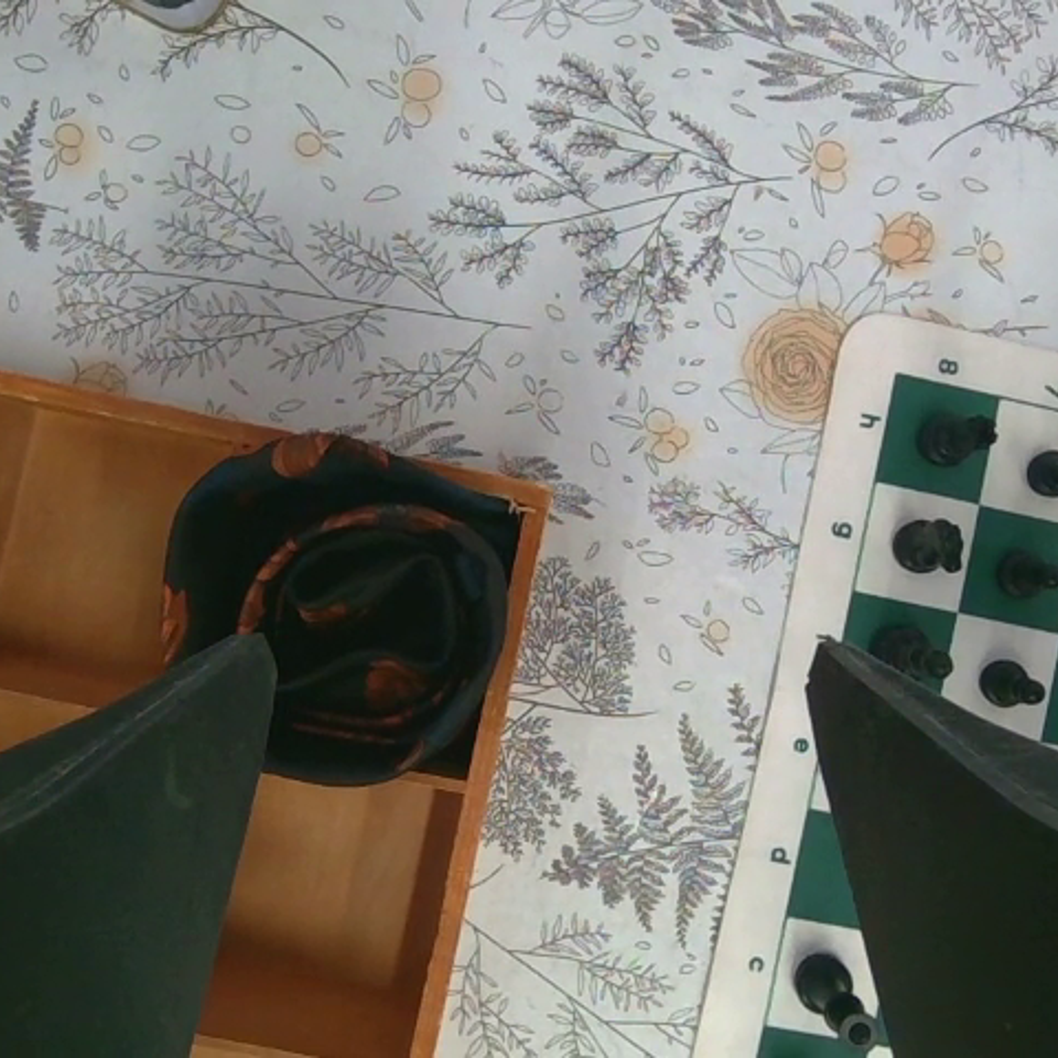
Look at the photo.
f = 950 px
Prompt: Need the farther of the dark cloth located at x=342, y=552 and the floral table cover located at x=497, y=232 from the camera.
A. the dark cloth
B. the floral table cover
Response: B. the floral table cover

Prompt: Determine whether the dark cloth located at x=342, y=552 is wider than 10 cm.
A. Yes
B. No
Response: B. No

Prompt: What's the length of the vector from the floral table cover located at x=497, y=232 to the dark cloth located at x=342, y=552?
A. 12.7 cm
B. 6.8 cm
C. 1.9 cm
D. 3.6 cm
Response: A. 12.7 cm

